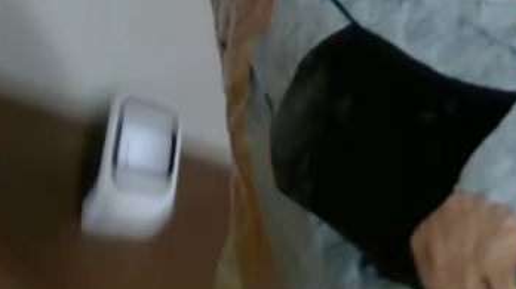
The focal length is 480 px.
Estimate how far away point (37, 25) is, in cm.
48.6
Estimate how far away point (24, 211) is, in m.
0.478
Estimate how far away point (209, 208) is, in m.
0.652
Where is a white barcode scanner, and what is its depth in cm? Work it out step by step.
Pixel: (129, 199)
Edges: (123, 236), (142, 100)
Size in pixels = sqrt((142 - 123)**2 + (236 - 100)**2) = 137 px
Physical size ~ 15.7 cm
Depth = focal length * physical size / size in pixels = 480 * 15.7 / 137 = 55.0 cm
